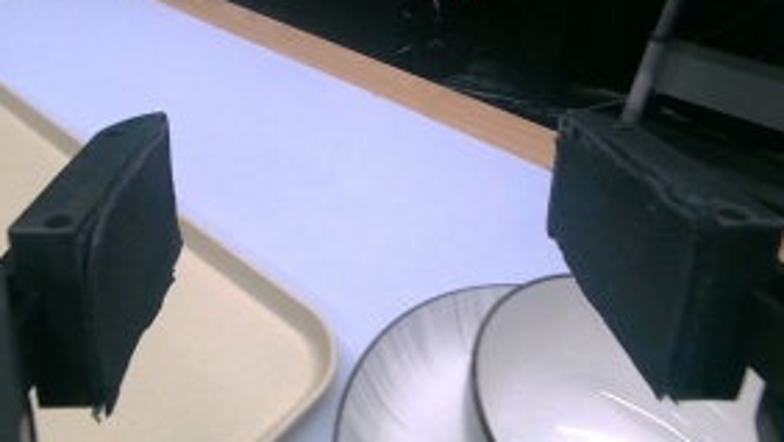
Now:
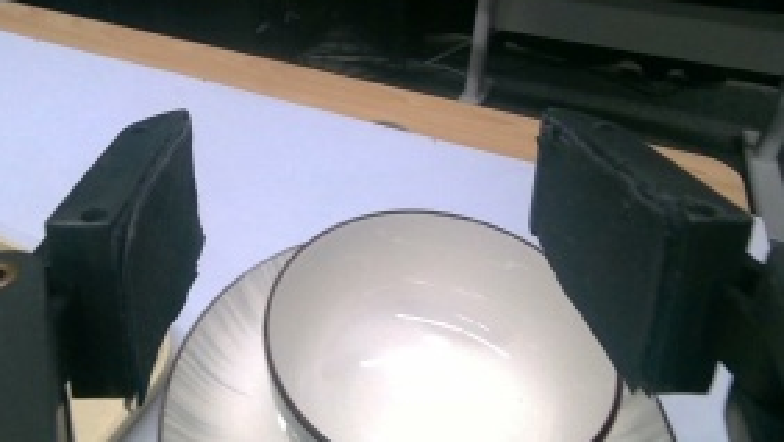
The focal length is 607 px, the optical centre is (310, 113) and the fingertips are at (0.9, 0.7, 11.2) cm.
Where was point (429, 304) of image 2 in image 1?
[622, 385]
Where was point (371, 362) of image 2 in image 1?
[569, 429]
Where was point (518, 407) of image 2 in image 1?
out of view
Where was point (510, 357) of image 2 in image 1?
out of view
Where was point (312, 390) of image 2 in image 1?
[507, 437]
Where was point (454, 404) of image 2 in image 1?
out of view
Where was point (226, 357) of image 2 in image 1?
[395, 386]
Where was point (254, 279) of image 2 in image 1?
[431, 311]
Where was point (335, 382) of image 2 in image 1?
[529, 435]
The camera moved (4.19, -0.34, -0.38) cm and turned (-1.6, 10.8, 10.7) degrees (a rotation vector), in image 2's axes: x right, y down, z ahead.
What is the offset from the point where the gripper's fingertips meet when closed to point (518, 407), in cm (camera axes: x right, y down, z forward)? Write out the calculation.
Match in image 1: out of view, so can't triangulate
Depth ≈ 23.0 cm
Right of the camera = (x - centre x) × depth / focal length = (518 - 310) × 23.0 / 607 = 7.9 cm
Down from the camera = (y - centre y) × depth / focal length = (407 - 113) × 23.0 / 607 = 11.1 cm
From the fingertips = (right, down, depth) - fingertips = (7.9, 11.1, 23.0) - (0.9, 0.7, 11.2) = (7.0, 10.4, 11.8) cm
Between the fingers? no
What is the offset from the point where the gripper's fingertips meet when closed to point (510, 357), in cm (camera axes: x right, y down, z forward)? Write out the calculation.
Match in image 1: out of view, so can't triangulate
Depth ≈ 24.3 cm
Right of the camera = (x - centre x) × depth / focal length = (510 - 310) × 24.3 / 607 = 8.0 cm
Down from the camera = (y - centre y) × depth / focal length = (357 - 113) × 24.3 / 607 = 9.8 cm
From the fingertips = (right, down, depth) - fingertips = (8.0, 9.8, 24.3) - (0.9, 0.7, 11.2) = (7.1, 9.1, 13.1) cm
Between the fingers? no
